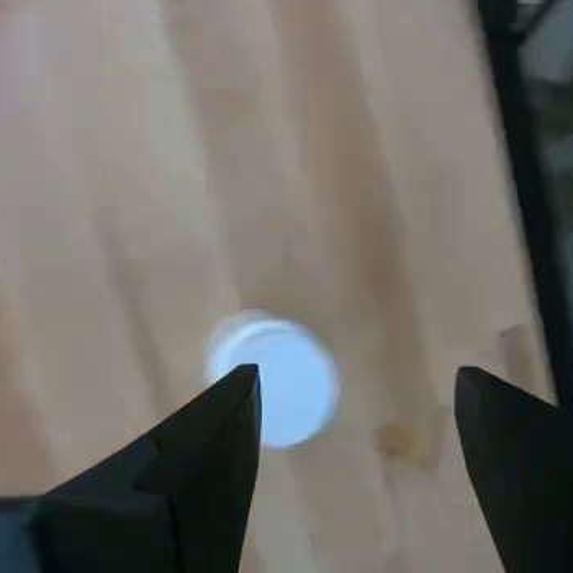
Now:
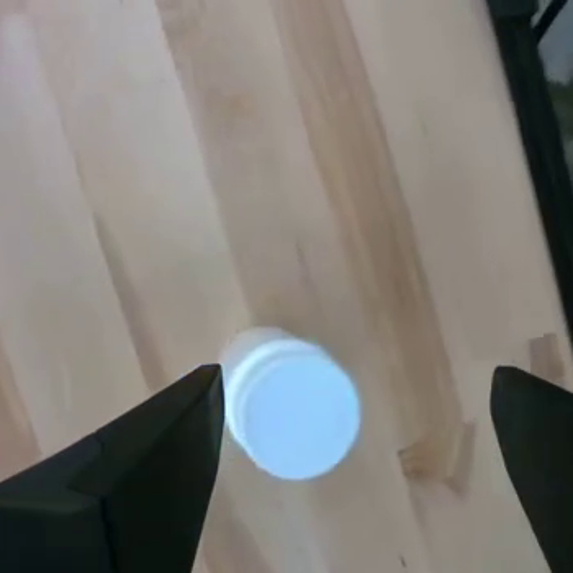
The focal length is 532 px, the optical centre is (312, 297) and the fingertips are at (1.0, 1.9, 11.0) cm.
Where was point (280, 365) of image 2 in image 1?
[263, 345]
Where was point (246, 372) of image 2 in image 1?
[231, 351]
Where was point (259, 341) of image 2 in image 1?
[245, 323]
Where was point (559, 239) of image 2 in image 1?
[536, 240]
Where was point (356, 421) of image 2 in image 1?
[333, 399]
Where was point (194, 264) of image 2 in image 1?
[187, 253]
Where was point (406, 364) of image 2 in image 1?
[384, 349]
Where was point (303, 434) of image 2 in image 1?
[282, 408]
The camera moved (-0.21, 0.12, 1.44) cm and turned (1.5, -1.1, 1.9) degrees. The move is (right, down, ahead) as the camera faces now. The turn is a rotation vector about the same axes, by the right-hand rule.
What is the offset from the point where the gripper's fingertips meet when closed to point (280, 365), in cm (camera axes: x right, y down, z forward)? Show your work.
Match in image 1: (263, 345)
Lens distortion: small
With the camera's turn undone = (263, 345) rotated by (-1.5, 1.1, -1.9) degrees = (275, 360)
Parallax in x = 275 - 280 = -5 px, too small to triangulate
Depth ≈ 15.9 cm
Right of the camera = (x - centre x) · depth / focal length = (280 - 312) · 15.9 / 532 = -1.0 cm
Down from the camera = (y - centre y) · depth / focal length = (365 - 297) · 15.9 / 532 = 2.0 cm
From the fingertips = (right, down, depth) - fingertips = (-1.0, 2.0, 15.9) - (1.0, 1.9, 11.0) = (-2.0, 0.1, 4.9) cm
Would closing now pinch that exact spot? no
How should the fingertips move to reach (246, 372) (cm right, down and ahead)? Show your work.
Match in image 1: (231, 351)
Lens distortion: small
With the camera's turn undone = (231, 351) rotated by (-1.5, 1.1, -1.9) degrees = (243, 367)
Parallax in y = 367 - 372 = -5 px, too small to triangulate
Depth ≈ 16.5 cm
Right of the camera = (x - centre x) · depth / focal length = (246 - 312) · 16.5 / 532 = -2.0 cm
Down from the camera = (y - centre y) · depth / focal length = (372 - 297) · 16.5 / 532 = 2.3 cm
From the fingertips = (right, down, depth) - fingertips = (-2.0, 2.3, 16.5) - (1.0, 1.9, 11.0) = (-3.0, 0.4, 5.5) cm
Would closing now pinch that exact spot? no
